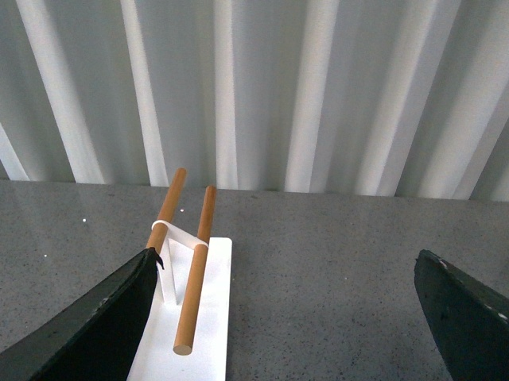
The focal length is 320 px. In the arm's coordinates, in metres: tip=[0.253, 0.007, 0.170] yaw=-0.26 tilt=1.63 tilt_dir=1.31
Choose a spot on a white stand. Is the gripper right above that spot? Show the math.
White stand: pixel (156, 361)
Going straight down, the gripper lands: below the image
Offset right in the image ≈ -0.106 m
Offset up in the image ≈ 0.139 m
Image right, in the arm's axes = (cos(yaw), sin(yaw)) = (cos(-0.26), sin(-0.26)) = (0.966, -0.257)
Image up, in the arm's axes = (-sin(yaw), cos(yaw)) = (0.257, 0.966)
Move = offset right * image right + offset up * image up = -0.106 * (0.966, -0.257) + 0.139 * (0.257, 0.966) = (-0.067, 0.162) m
Target = tip + move = (0.253, 0.007) + (-0.067, 0.162) = (0.186, 0.169) m
Length of the move = sqrt((-0.067)^2 + 0.162^2) = 0.175 m
Lined up (within 0.02 m)? 0.175 >= 0.02, so no
